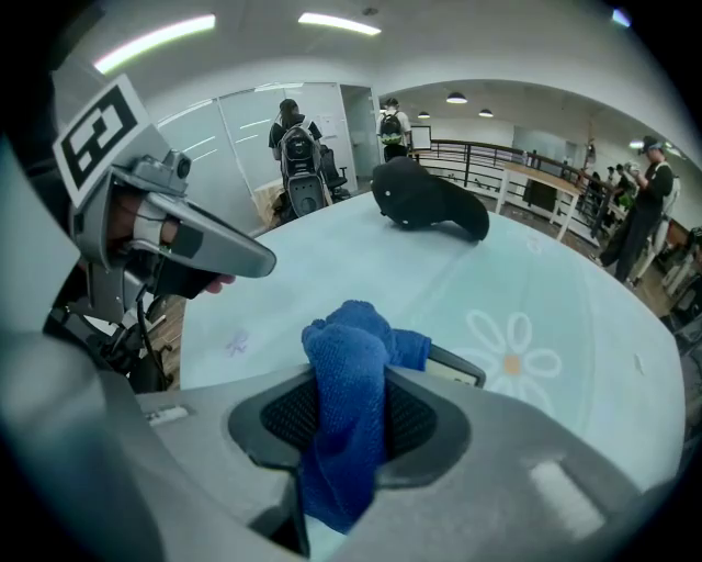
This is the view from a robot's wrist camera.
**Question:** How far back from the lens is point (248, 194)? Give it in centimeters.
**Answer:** 222.9 cm.

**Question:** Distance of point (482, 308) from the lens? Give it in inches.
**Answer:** 7.0 in.

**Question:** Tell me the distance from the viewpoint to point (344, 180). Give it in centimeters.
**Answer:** 257.8 cm.

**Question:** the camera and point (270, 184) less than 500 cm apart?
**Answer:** Yes.

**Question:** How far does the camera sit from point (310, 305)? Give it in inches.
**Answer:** 9.0 in.

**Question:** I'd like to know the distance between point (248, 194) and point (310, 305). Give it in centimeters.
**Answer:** 296.6 cm.

